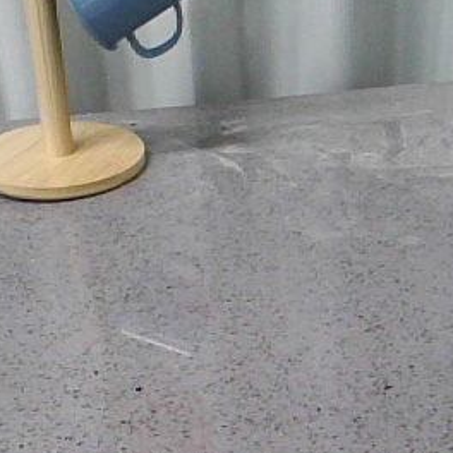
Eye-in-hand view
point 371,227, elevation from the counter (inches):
0.0
